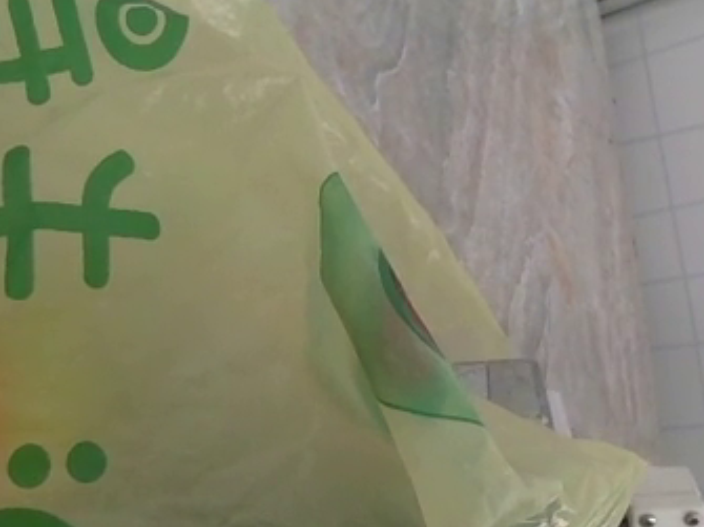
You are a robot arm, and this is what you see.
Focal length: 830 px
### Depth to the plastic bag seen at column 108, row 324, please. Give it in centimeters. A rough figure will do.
19 cm

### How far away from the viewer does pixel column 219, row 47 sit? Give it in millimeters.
214 mm

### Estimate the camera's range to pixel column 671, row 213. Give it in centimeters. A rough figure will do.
78 cm

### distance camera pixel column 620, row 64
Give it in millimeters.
829 mm

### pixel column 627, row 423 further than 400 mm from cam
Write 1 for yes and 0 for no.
1

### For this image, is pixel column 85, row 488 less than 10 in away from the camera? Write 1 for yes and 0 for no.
1

